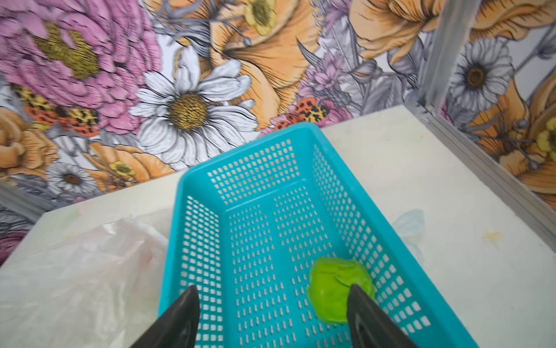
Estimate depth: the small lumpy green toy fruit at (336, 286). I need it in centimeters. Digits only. 21.3
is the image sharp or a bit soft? a bit soft and blurry
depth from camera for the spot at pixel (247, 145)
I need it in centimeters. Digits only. 36.1
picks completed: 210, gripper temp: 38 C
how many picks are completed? 210 picks
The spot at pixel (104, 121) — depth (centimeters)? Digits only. 47.6
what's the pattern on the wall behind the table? large colorful flowers
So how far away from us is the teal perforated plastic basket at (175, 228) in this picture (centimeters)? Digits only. 28.1
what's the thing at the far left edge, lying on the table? a crumpled whitish plastic bag or sheet
